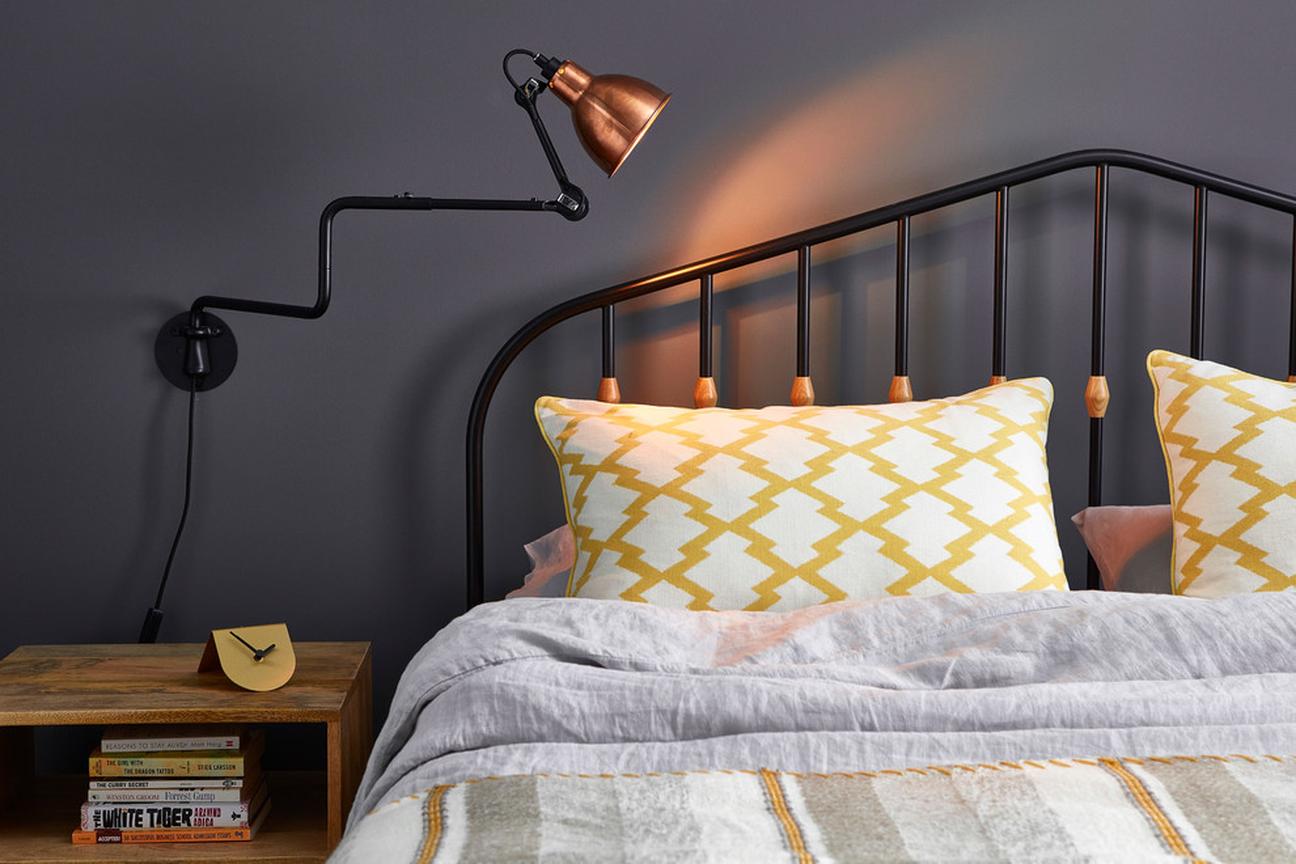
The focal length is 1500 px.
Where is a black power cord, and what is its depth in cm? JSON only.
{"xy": [180, 530], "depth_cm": 189.6}
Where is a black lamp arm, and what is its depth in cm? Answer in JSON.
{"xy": [326, 246], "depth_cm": 180.8}
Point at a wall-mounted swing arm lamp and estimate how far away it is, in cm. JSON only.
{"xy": [601, 138], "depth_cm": 171.9}
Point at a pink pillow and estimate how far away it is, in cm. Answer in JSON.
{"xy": [1129, 546], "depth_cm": 173.0}
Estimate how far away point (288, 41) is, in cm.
190.8
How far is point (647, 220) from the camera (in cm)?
194.6
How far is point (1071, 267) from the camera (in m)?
1.96
